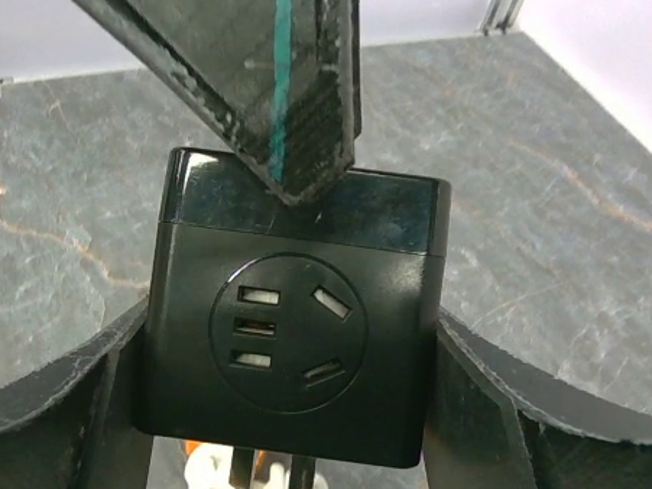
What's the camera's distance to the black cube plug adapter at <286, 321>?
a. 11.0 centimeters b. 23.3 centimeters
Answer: a. 11.0 centimeters
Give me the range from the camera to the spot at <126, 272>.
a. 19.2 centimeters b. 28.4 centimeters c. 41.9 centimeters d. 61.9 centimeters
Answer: c. 41.9 centimeters
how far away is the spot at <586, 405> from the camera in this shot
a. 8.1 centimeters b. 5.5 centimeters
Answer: a. 8.1 centimeters
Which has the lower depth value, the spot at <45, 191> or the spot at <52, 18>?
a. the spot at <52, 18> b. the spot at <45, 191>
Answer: b. the spot at <45, 191>
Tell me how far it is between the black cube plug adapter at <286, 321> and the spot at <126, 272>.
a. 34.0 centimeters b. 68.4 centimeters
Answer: a. 34.0 centimeters
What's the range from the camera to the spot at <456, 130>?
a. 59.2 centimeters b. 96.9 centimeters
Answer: a. 59.2 centimeters
